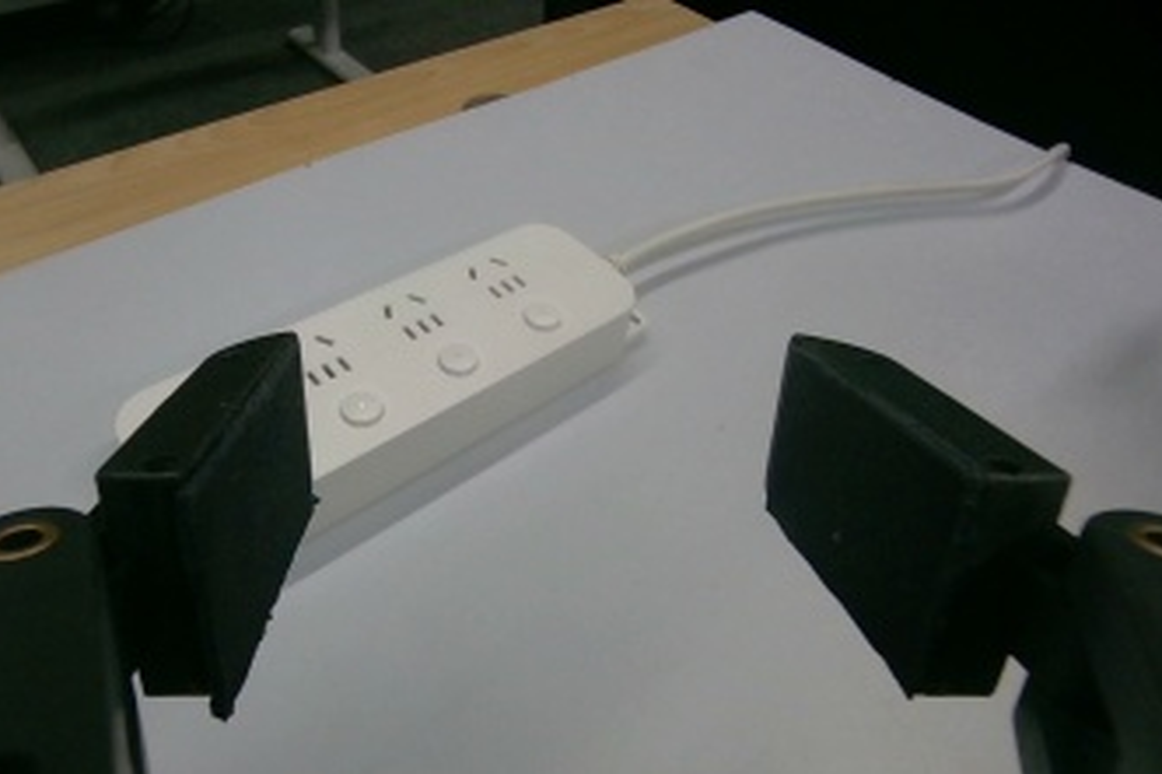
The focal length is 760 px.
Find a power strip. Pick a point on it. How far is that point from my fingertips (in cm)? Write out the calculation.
Where the fingertips would meet: at (520, 387), depth ≈ 10.8 cm
Power strip: at (453, 348), depth ≈ 28.4 cm
Forward = object depth − fingertip depth = 28.4 − 10.8 = 17.6 cm
Right of the fingertips ≈ -1.7 cm
Down from the fingertips ≈ -2.2 cm
Distance = √(forward² + right² + down²) = √(17.6² + (-1.7)² + (-2.2)²) = 17.8 cm
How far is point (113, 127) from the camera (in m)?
1.657
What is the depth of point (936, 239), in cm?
41.2
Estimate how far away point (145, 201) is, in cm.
41.1
